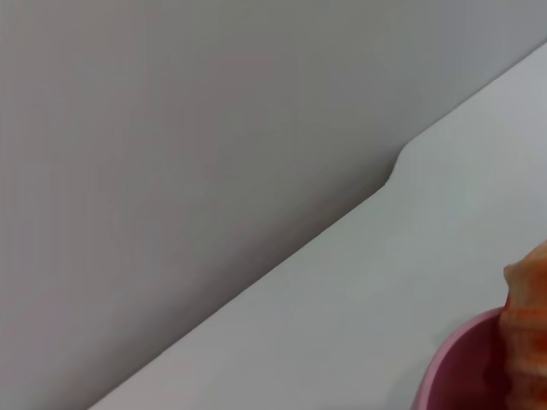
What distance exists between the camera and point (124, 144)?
0.33 m

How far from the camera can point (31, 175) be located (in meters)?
0.31

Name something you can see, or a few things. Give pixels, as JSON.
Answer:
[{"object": "pink bowl", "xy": [461, 366]}, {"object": "bread", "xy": [530, 337]}]

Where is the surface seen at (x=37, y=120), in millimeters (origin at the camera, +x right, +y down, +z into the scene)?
(-130, -47, 294)

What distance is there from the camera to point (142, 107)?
12.86 inches

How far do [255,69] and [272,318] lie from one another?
7.41 inches

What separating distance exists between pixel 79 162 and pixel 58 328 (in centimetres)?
13.2

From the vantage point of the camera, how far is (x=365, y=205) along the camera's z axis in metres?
0.47

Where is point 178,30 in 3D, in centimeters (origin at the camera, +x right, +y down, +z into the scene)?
(-5.6, -10.3, 31.5)

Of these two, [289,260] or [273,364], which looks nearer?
[273,364]

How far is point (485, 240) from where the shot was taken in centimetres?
40.8

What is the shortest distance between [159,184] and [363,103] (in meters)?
0.18

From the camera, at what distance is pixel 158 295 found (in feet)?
1.37

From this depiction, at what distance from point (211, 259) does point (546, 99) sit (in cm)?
33.8

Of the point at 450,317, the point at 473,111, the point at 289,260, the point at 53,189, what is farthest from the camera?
the point at 473,111

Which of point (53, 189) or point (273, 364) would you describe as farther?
point (273, 364)

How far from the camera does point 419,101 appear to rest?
18.98 inches

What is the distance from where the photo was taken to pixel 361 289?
0.41 meters
